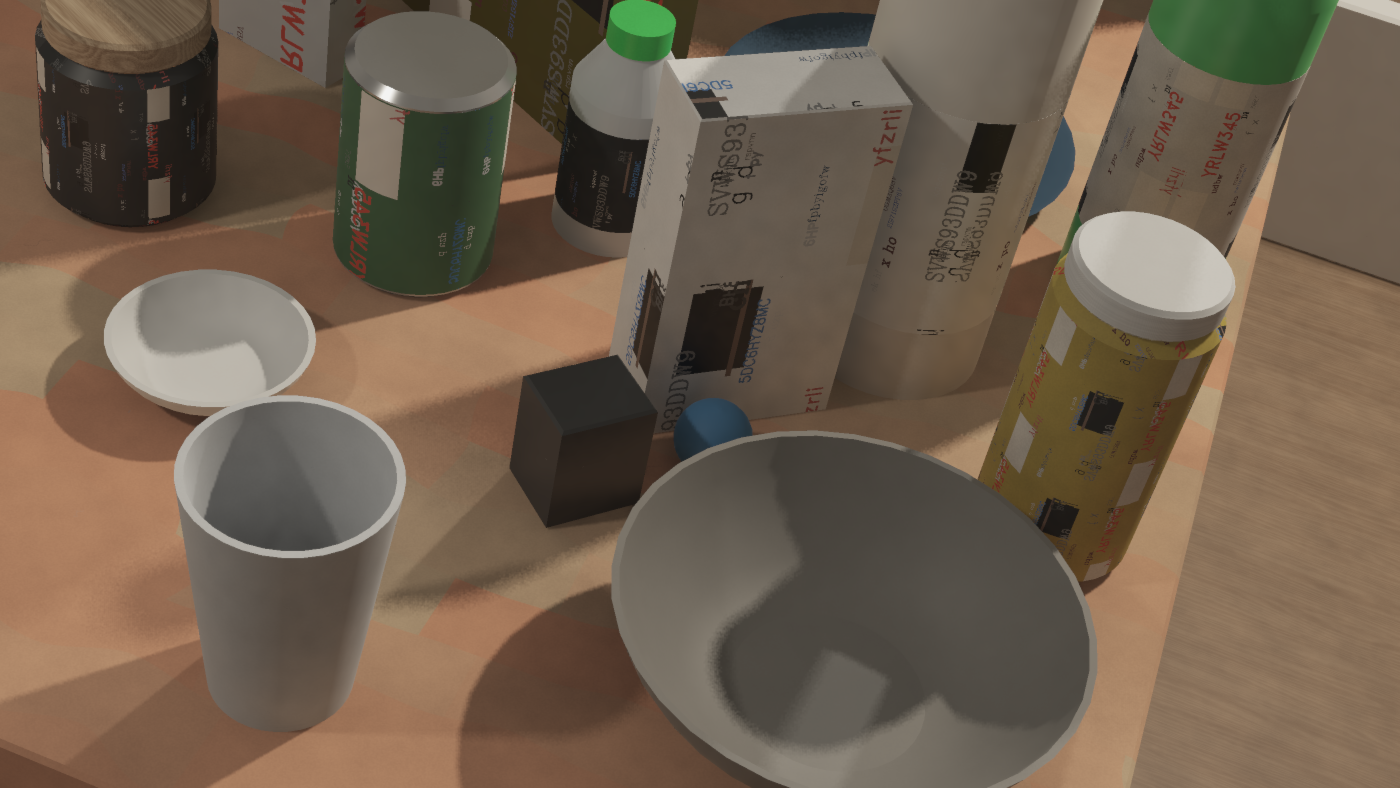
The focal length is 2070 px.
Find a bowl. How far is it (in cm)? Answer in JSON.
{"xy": [209, 340], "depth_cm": 89.1}
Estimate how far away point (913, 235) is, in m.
0.884
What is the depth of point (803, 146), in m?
0.814
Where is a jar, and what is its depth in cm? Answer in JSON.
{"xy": [1108, 382], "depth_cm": 79.6}
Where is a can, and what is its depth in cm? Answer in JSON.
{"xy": [421, 152], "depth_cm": 88.1}
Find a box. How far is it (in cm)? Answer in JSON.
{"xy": [756, 227], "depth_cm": 83.6}
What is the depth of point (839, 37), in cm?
114.1
